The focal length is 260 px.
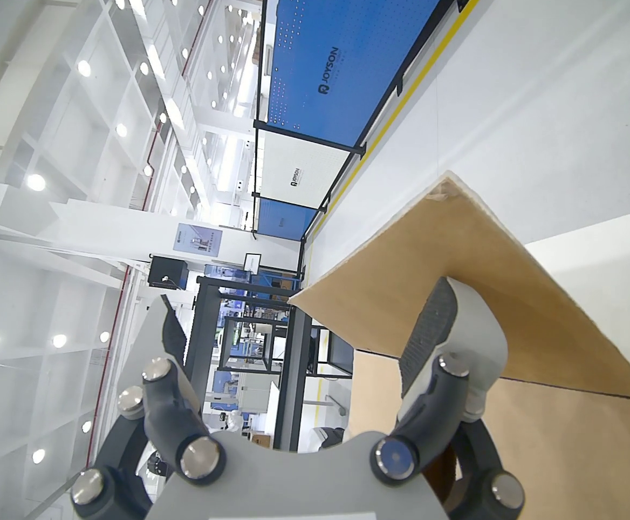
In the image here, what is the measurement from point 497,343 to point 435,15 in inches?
85.32

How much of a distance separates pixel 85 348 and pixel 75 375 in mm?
426

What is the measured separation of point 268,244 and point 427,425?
130.97 inches

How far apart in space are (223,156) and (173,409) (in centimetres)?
621.0

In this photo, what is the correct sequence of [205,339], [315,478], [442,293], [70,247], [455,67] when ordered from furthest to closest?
1. [70,247]
2. [455,67]
3. [205,339]
4. [442,293]
5. [315,478]

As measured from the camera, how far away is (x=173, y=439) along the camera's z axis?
0.060 metres

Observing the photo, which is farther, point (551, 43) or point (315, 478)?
point (551, 43)

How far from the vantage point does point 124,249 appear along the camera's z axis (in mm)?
3168

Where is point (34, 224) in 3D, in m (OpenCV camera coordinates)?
(-3.451, -0.427, 2.964)

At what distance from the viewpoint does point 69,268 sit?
364.2cm

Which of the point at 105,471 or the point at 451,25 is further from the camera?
the point at 451,25

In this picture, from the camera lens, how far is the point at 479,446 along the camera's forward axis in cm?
7.0

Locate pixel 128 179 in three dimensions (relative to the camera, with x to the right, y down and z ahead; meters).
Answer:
(-3.326, -1.409, 4.514)

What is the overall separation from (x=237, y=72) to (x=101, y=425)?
23.296 ft

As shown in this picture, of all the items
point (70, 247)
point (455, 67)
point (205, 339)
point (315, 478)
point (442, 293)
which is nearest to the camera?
point (315, 478)

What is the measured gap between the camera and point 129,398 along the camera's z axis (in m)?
0.073

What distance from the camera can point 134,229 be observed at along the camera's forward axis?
3.211m

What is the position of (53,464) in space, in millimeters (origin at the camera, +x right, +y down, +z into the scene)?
(-3804, 2972, 3310)

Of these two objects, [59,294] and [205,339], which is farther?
[59,294]

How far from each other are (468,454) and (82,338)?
573.1 centimetres

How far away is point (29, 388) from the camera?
123.27 inches

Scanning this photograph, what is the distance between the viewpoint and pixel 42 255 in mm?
3248

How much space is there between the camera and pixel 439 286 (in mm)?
96
